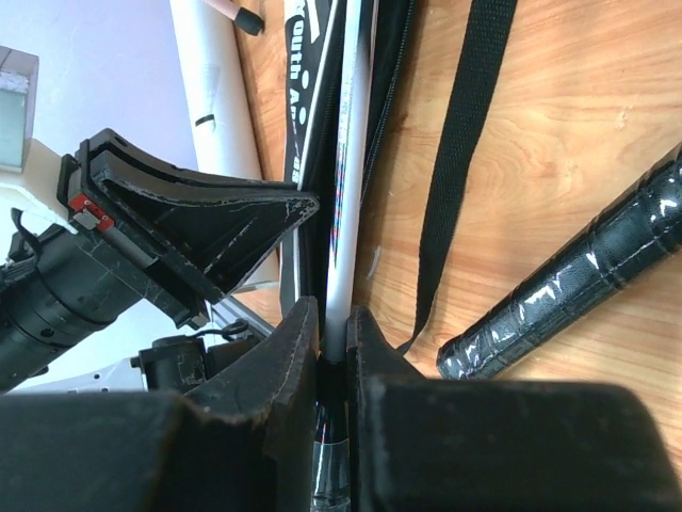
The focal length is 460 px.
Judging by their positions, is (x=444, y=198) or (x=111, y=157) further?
(x=444, y=198)

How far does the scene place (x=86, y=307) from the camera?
0.23 metres

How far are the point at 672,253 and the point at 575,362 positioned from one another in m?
0.07

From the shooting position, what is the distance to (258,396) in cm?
7.4

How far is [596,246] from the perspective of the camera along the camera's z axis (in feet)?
0.50

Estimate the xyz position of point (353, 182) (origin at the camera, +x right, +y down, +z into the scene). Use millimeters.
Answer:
(3, -20, 123)

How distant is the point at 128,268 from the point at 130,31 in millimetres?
693

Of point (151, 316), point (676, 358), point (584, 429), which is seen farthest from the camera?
point (151, 316)

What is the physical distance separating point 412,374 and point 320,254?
21.7cm

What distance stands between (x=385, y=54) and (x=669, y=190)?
0.558 feet

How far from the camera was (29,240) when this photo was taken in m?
0.24

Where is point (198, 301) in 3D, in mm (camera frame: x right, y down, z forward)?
(-79, 25, 257)

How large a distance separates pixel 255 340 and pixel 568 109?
0.52 meters

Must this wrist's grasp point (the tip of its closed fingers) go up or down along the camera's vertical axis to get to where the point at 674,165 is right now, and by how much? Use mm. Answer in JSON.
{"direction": "up", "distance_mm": 43}

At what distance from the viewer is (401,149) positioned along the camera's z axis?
0.916 feet

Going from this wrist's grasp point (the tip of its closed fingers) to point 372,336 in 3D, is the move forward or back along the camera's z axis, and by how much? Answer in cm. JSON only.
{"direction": "back", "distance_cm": 4.4}

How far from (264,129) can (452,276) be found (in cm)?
31.1

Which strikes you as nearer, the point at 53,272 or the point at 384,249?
the point at 53,272

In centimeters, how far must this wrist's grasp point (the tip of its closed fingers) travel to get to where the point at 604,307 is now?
10.8

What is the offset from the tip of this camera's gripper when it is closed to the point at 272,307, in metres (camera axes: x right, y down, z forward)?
(-0.085, 0.049, 0.437)

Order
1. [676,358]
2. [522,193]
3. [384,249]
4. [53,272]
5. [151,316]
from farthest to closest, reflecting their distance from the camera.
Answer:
[151,316]
[384,249]
[53,272]
[522,193]
[676,358]

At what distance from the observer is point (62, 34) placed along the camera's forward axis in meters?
0.71

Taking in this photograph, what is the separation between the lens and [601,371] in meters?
0.18

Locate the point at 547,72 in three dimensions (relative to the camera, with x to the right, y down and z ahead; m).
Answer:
(0.085, -0.075, 0.184)

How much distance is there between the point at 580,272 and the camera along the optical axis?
0.517ft

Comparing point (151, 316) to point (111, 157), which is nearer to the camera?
point (111, 157)

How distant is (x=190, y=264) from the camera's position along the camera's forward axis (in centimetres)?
24.5
